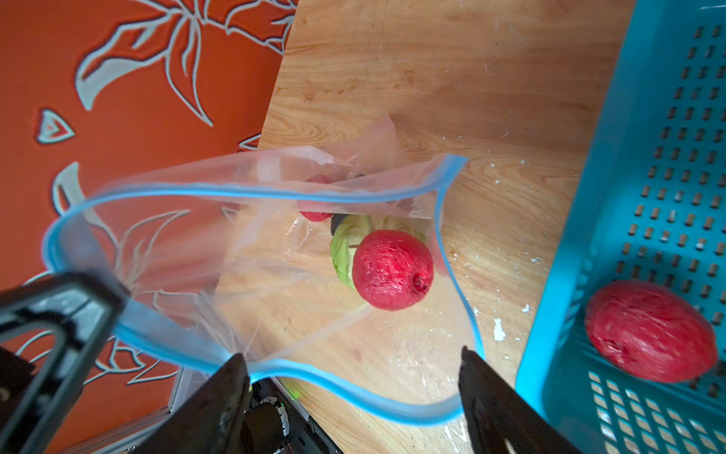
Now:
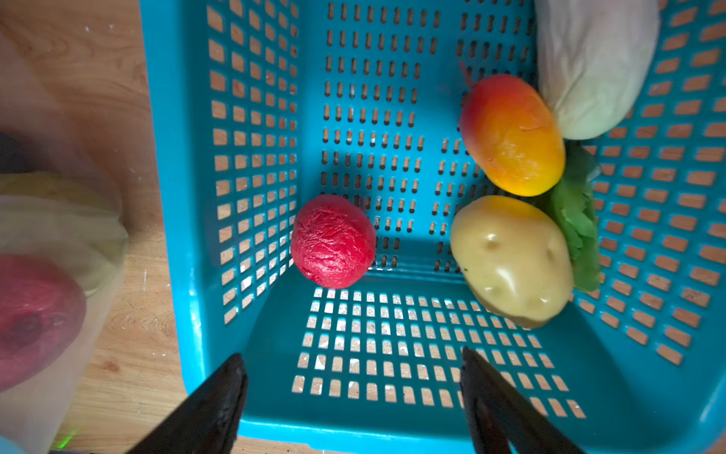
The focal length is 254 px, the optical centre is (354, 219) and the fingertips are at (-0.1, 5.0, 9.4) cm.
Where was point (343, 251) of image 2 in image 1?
[682, 339]
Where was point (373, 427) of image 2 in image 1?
out of view
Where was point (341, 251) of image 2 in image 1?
[680, 338]
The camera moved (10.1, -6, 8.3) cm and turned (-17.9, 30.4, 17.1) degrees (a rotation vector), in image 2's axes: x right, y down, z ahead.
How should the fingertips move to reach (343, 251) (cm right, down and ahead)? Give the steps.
Match in image 1: (682, 339)
Lens distortion: small
Without the rotation = (682, 339) rotated by (17.9, -30.4, -17.1) degrees = (454, 180)
Parallax in x = 454 − 343 = 111 px
Pixels from centre = 454 − 354 = 100 px
Depth = (focal length × move right − pixels from centre × move ahead) / parallax = (254 × 10.1 − 100 × 8.3) / 111 = (2565.4 − 830) / 111 = 1735.4 / 111 = 15.6 cm
Right of the camera = (x − centre x) × depth / focal length = (343 − 354) × 15.6 / 254 = -0.7 cm
Down from the camera = (y − centre y) × depth / focal length = (251 − 219) × 15.6 / 254 = 2.0 cm
Offset = (right, down, depth) − fingertips = (-0.7, 2.0, 15.6) − (-0.1, 5.0, 9.4) = (-0.6, -3.0, 6.2) cm
If I closed now, would that point be between the fingertips? no
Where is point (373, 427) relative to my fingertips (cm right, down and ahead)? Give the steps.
Match in image 1: out of view, so can't triangulate
Depth by eye ≈ 13.1 cm
Right of the camera ≈ 1.0 cm
Down from the camera ≈ 10.1 cm
Offset = (right, down, depth) − fingertips = (1.0, 10.1, 13.1) − (-0.1, 5.0, 9.4) = (1.1, 5.1, 3.7) cm
If I closed now, would that point be between the fingertips? no
